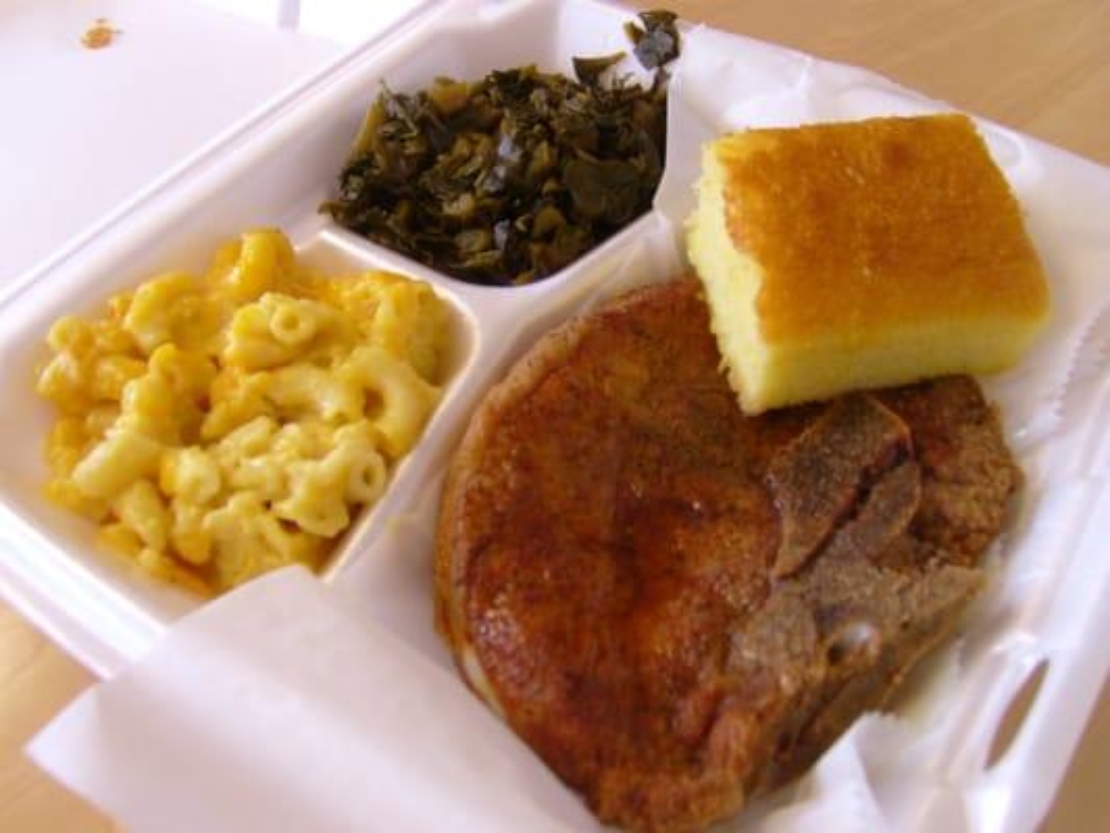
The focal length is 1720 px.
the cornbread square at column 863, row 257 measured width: 7.8 centimeters
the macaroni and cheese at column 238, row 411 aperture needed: 9.7 centimeters
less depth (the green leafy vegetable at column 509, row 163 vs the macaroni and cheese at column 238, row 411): the macaroni and cheese
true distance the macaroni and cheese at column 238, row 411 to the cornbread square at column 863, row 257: 14.5 centimeters
